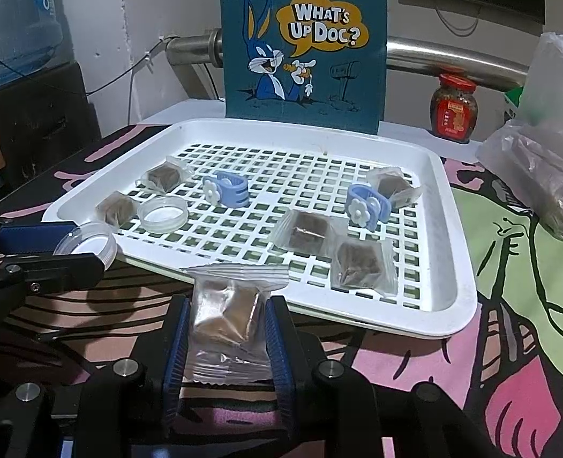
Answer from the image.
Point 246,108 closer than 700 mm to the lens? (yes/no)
yes
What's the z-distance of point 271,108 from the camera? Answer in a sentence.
From the lens, point 271,108 is about 511 mm away.
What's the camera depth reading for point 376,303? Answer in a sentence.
The range from the camera to point 376,303 is 160 mm.
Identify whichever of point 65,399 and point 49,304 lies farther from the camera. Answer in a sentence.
Measured from the camera, the farther of point 65,399 and point 49,304 is point 49,304.
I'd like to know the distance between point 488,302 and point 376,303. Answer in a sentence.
The distance separating point 488,302 and point 376,303 is roughly 115 mm.
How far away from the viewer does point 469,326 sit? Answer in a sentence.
The distance between the lens and point 469,326 is 188 mm.
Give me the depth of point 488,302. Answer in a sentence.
The depth of point 488,302 is 203 mm.
